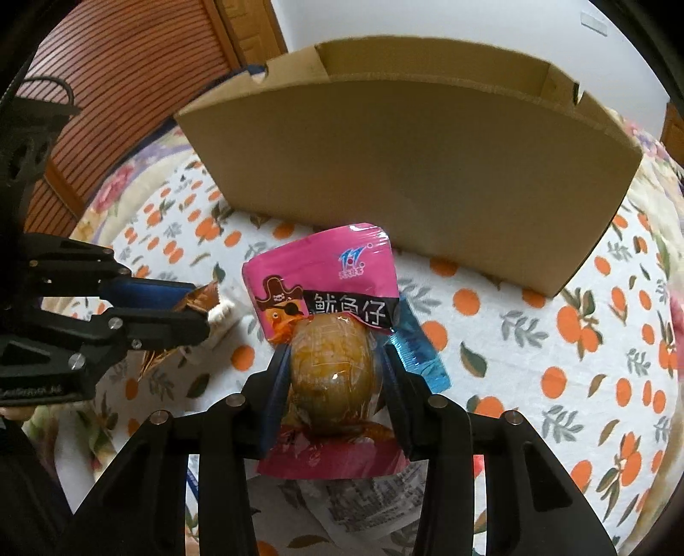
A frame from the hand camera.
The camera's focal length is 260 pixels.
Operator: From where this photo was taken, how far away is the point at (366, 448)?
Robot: The point at (366, 448) sits about 7.9 centimetres away.
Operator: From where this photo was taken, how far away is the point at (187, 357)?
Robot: The point at (187, 357) sits about 16.8 centimetres away.
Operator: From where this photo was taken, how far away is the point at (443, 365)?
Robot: The point at (443, 365) sits about 12.8 centimetres away.
